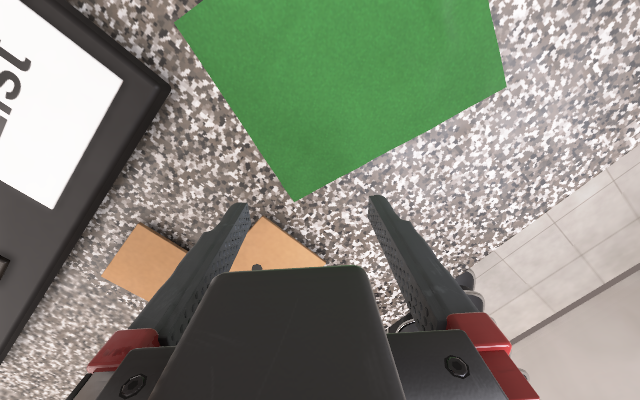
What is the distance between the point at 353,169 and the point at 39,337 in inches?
16.25

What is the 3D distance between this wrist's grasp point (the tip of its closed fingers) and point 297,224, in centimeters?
7.4

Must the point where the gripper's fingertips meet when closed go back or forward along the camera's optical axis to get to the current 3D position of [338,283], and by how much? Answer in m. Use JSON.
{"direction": "back", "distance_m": 0.124}

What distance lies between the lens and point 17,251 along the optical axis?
0.721 feet

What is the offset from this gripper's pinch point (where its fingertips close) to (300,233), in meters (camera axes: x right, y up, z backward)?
(-0.012, -0.026, -0.075)

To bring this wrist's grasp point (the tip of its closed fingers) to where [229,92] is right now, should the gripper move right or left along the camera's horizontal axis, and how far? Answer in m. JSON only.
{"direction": "left", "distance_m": 0.063}

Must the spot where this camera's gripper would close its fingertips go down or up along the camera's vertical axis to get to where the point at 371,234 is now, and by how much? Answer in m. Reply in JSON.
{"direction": "down", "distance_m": 0.028}

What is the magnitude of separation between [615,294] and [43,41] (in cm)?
229.7

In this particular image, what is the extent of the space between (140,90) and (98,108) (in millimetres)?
33

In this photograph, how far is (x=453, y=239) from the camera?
251 mm

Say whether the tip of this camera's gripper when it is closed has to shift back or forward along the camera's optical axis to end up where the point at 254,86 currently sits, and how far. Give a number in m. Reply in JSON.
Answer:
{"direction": "forward", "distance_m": 0.022}

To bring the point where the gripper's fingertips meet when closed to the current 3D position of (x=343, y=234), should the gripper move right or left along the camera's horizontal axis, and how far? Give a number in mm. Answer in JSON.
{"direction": "right", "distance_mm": 31}

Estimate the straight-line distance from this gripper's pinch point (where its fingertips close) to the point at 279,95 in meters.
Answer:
0.095

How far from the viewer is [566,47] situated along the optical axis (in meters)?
0.186

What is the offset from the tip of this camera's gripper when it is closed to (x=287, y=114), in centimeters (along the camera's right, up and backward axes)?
(-1.9, 7.6, -3.0)

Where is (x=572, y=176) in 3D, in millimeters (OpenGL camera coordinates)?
(233, 22, -227)

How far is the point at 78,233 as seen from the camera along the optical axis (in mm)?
225

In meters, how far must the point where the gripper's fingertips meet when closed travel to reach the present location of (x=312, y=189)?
0.058

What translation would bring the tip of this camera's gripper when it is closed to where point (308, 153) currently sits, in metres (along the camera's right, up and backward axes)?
(-0.002, 0.047, -0.043)

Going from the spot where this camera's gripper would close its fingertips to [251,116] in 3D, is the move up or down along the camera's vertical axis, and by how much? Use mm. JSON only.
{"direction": "up", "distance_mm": 74}
